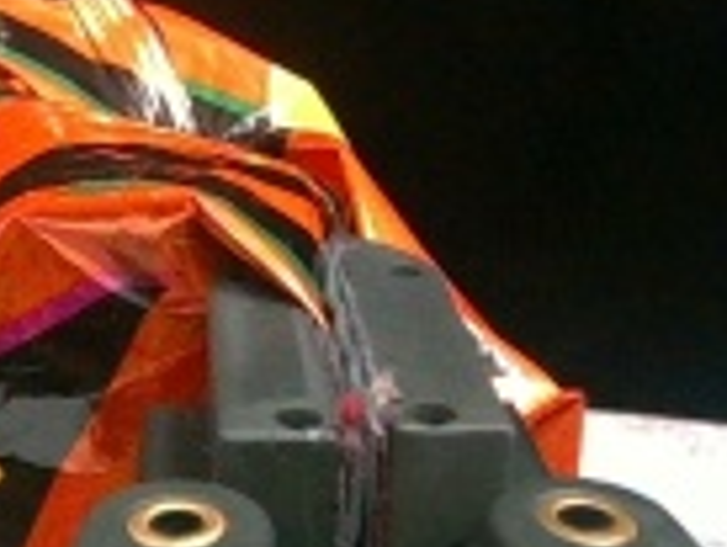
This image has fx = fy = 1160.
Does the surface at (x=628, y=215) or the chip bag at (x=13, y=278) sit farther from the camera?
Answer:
The surface at (x=628, y=215) is further.
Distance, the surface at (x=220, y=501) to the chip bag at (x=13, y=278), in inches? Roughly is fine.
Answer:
Close to 2 in.
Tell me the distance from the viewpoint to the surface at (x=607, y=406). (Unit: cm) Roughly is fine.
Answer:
143 cm, roughly.
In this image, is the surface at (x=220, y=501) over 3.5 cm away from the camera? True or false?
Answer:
True.
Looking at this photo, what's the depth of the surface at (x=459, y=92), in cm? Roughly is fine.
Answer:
124 cm from the camera.
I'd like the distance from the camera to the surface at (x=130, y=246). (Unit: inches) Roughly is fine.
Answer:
It's 4 in away.
